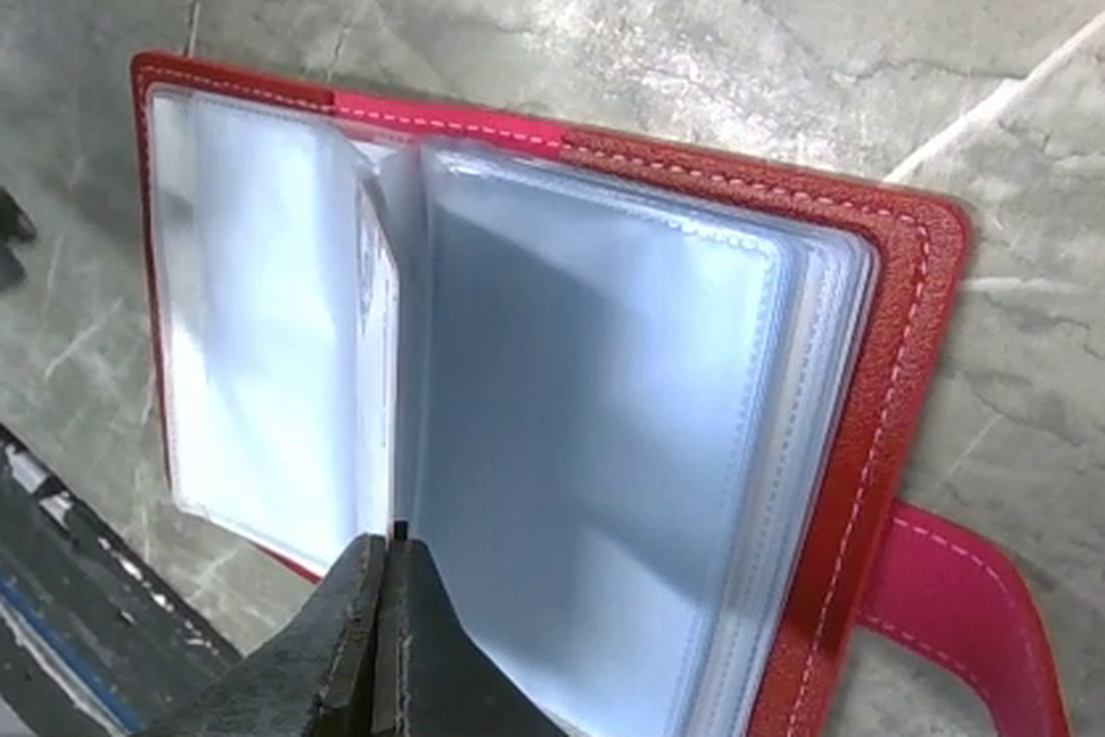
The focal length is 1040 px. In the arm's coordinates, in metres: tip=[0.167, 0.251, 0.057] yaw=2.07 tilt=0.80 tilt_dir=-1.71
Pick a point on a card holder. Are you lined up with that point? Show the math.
Card holder: at (834, 318)
Spot straight below the gripper: (527, 478)
Error right in the image ≈ 0.044 m
Error up in the image ≈ 0.035 m
Image right, in the arm's axes = (cos(yaw), sin(yaw)) = (cos(2.07), sin(2.07)) = (-0.479, 0.878)
Image up, in the arm's axes = (-sin(yaw), cos(yaw)) = (-0.878, -0.479)
Move = error right × image right + error up × image up = 0.044 × (-0.479, 0.878) + 0.035 × (-0.878, -0.479) = (-0.052, 0.022) m
Target = tip + move = (0.167, 0.251) + (-0.052, 0.022) = (0.115, 0.273) m
Length of the move = √((-0.052)² + 0.022²) = 0.056 m
Lined up (within 0.02 m)? 0.056 ≥ 0.02, so no
